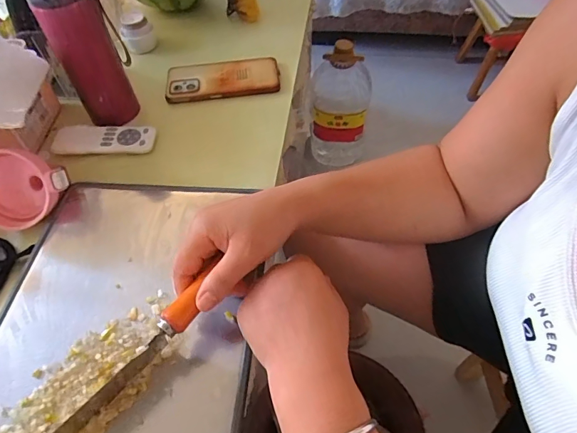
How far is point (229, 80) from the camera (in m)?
0.58
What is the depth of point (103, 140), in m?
0.51
